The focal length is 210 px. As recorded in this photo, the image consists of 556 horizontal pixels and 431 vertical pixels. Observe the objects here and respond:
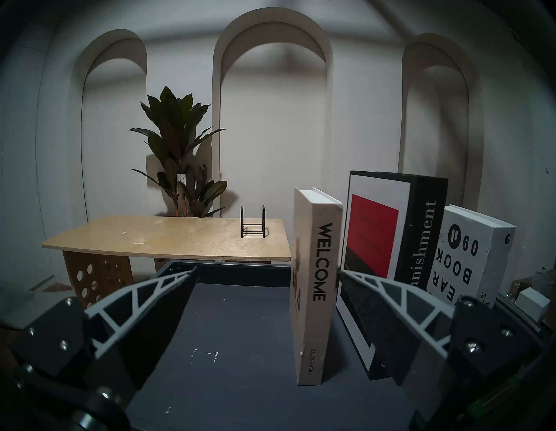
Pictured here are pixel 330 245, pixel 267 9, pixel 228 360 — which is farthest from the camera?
pixel 267 9

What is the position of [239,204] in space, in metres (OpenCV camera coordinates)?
(-0.302, -0.098, 1.705)

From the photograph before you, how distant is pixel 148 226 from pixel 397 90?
1867 millimetres

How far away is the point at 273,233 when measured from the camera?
1.11 metres

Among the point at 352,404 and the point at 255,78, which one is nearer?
the point at 352,404

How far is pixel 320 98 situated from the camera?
5.003 feet

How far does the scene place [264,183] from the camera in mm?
1669

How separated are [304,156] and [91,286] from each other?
1.69m

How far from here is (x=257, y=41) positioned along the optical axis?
1430mm

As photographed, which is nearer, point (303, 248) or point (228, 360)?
point (303, 248)

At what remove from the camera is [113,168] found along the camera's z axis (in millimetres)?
1618

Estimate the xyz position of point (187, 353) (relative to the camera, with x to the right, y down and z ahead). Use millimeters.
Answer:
(-134, 206, 289)

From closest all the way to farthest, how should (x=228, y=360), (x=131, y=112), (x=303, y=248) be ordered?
(x=303, y=248) < (x=228, y=360) < (x=131, y=112)

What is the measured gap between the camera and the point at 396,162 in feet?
4.74

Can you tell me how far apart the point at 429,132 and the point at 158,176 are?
2.13 meters

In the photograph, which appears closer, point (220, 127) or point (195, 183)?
point (195, 183)

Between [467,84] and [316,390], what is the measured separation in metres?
2.48

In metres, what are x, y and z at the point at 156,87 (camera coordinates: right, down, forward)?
(-0.844, -0.903, 1.321)

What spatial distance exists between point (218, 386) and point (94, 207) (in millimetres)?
2180

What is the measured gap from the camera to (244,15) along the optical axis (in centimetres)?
123.4

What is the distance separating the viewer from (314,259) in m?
0.21

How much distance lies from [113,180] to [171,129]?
3.168 feet

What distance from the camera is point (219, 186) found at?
139.5cm
